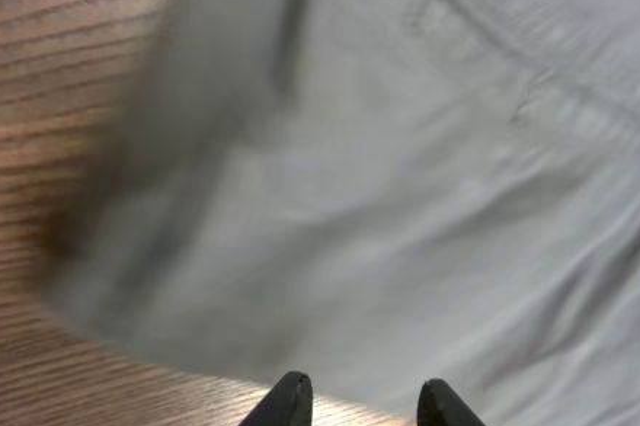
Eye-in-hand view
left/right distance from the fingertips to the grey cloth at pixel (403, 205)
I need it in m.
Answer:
Right by 0.016 metres
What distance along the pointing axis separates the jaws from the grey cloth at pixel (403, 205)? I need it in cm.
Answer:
12.0 centimetres
